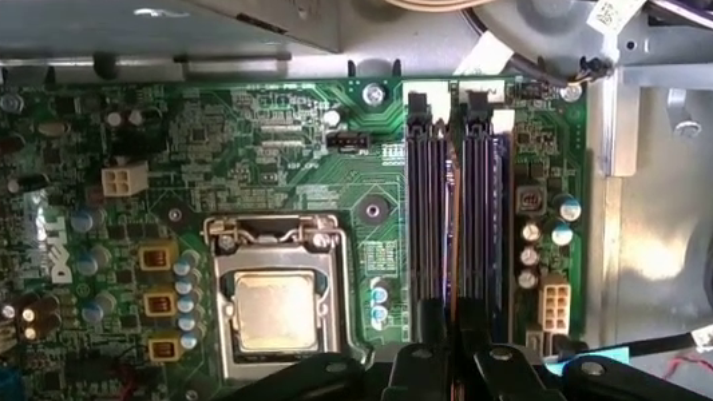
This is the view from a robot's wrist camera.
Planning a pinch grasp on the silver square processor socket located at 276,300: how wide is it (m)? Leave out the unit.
0.031
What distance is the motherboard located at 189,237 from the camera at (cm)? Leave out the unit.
20.1
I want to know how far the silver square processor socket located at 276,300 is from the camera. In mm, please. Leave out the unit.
200
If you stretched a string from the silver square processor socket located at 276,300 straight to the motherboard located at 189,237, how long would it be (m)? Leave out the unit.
0.041
